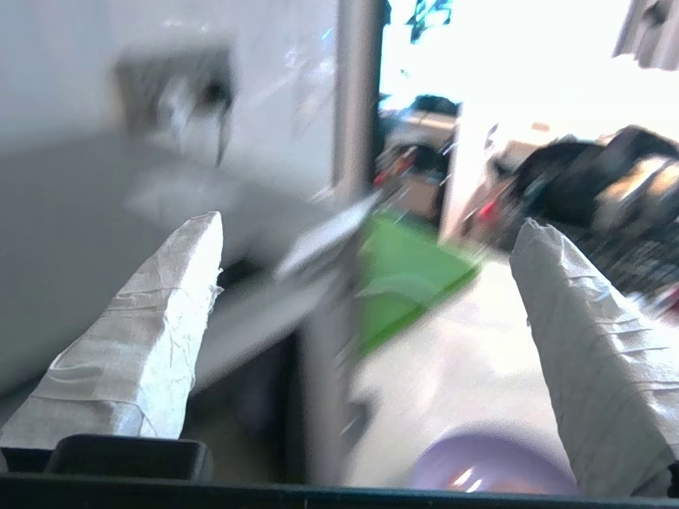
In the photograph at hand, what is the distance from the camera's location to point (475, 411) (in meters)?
0.561

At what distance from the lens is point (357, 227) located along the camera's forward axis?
1.180 ft

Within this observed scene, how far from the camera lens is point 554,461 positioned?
48.0 cm

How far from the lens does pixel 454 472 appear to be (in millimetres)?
470

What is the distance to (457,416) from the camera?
1.823 feet

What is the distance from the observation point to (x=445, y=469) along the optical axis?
1.551 feet

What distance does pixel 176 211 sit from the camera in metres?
0.365

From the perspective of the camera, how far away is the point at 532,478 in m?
0.479
